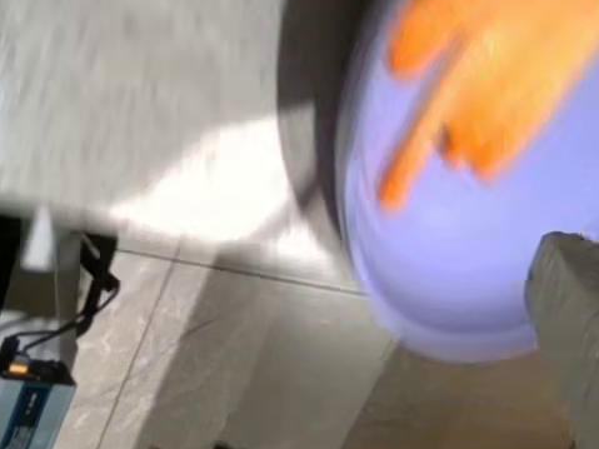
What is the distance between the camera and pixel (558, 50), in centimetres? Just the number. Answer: 29.1
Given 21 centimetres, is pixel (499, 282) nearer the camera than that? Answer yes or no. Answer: No
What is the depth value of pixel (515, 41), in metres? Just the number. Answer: 0.279
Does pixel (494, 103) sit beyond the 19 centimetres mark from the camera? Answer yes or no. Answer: Yes
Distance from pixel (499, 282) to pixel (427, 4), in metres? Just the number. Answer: 0.125
